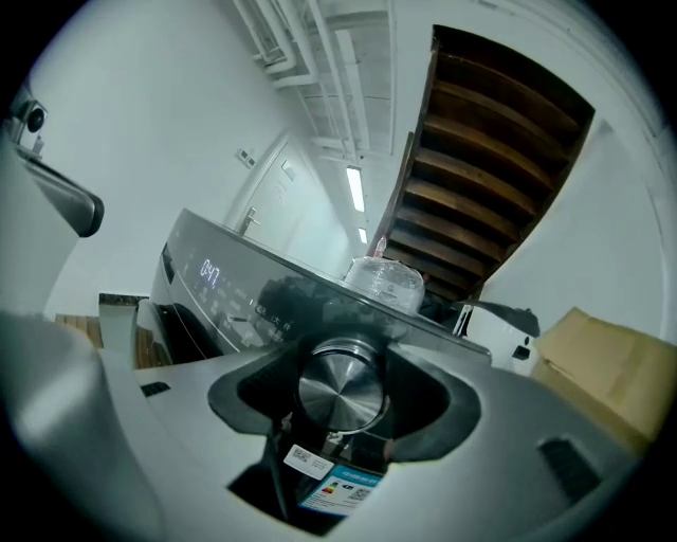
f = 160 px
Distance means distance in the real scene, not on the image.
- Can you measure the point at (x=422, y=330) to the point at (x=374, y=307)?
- 1.4 inches
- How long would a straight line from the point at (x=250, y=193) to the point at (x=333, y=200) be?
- 72.9 inches
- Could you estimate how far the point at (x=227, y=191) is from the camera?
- 45.9 inches
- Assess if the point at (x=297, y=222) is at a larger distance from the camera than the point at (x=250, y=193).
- yes
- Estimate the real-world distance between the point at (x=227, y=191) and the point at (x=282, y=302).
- 62.3 inches
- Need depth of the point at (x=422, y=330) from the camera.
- 3.7 inches
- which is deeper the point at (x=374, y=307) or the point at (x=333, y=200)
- the point at (x=333, y=200)
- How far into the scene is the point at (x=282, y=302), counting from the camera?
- 4.7 inches
